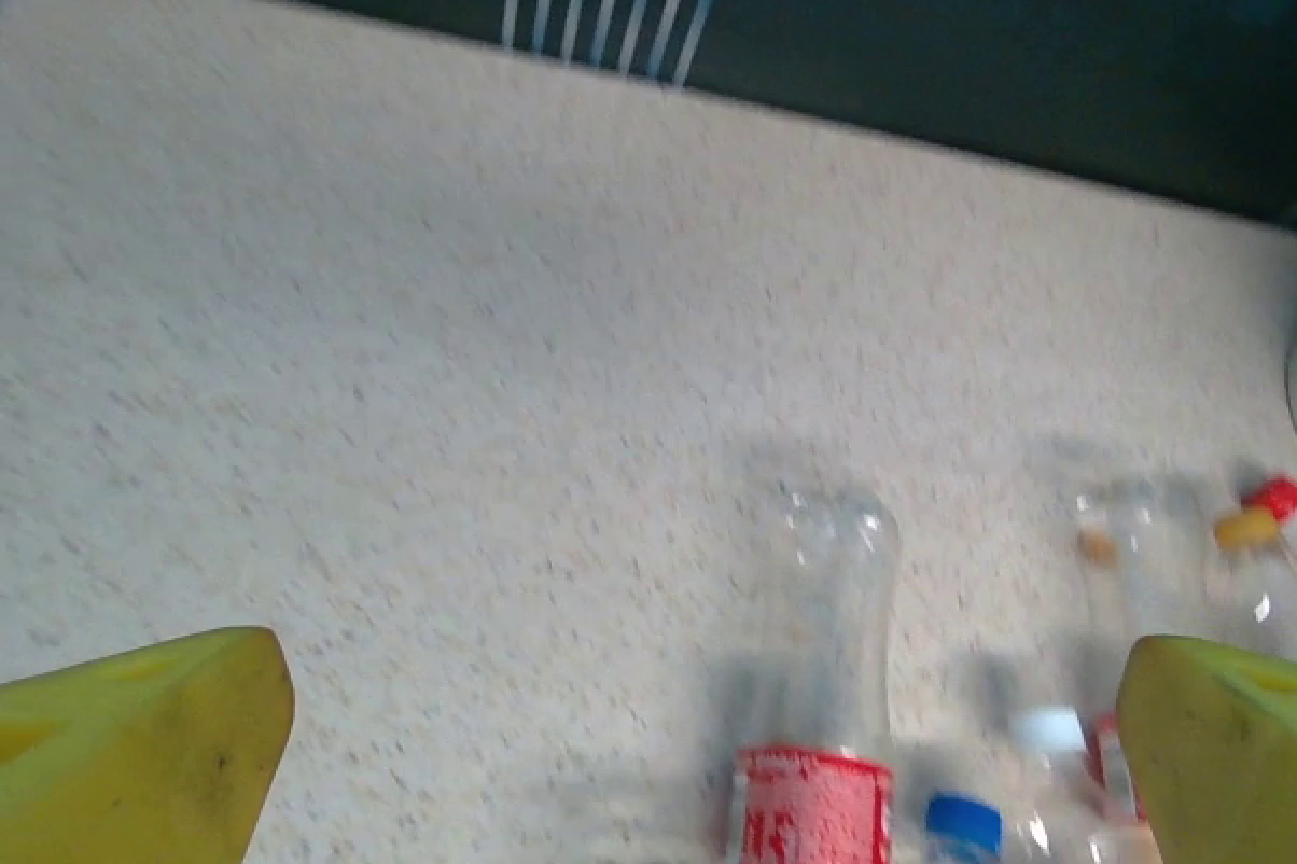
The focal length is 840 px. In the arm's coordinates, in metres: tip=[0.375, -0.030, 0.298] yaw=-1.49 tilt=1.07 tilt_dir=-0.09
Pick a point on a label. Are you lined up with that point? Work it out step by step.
Label: pixel (811, 811)
Where the gripper would land, going straight down: (489, 833)
Offset right in the picture: about 0.108 m
Offset up in the picture: about 0.006 m
Picture right, in the arm's axes = (cos(yaw), sin(yaw)) = (cos(-1.49), sin(-1.49)) = (0.081, -0.997)
Picture up, in the arm's axes = (-sin(yaw), cos(yaw)) = (0.997, 0.081)
Move = offset right * picture right + offset up * picture up = 0.108 * (0.081, -0.997) + 0.006 * (0.997, 0.081) = (0.015, -0.107) m
Goal = tip + move = (0.375, -0.030) + (0.015, -0.107) = (0.390, -0.137) m
Length of the move = sqrt(0.015^2 + (-0.107)^2) = 0.108 m
Lined up (within 0.02 m)? 0.108 >= 0.02, so no
